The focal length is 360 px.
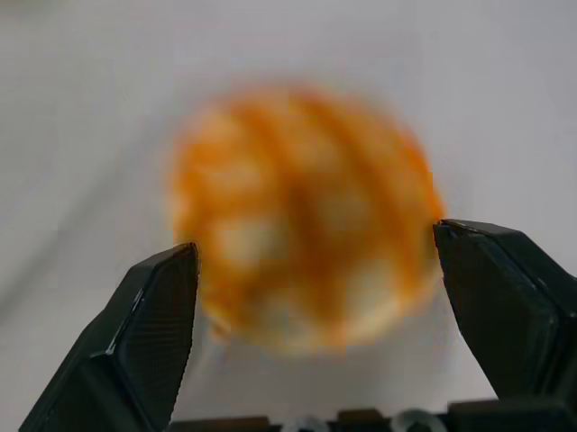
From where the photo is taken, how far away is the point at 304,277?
94mm

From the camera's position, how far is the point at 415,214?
0.098 meters

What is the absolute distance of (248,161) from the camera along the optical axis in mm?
100

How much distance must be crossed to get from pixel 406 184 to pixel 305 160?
0.030 metres

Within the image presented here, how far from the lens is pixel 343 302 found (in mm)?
94

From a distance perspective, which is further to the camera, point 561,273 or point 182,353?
point 182,353

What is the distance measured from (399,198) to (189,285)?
6.1 centimetres

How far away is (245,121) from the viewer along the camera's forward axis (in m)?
0.108

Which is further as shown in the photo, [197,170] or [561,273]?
[197,170]

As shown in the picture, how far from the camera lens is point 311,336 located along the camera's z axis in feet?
0.314

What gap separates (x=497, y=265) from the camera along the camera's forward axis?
7.0 cm

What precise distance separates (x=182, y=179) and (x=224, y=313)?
0.044 m

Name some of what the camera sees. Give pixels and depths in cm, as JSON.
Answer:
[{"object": "round golden-orange crosshatched bun", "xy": [303, 211], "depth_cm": 9.5}]

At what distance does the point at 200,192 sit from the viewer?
0.346 ft

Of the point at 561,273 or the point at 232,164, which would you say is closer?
the point at 561,273

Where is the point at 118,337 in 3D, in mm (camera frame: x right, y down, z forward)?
(-29, 21, 61)

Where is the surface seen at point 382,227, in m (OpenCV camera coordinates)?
(0.026, 0.003, 0.095)
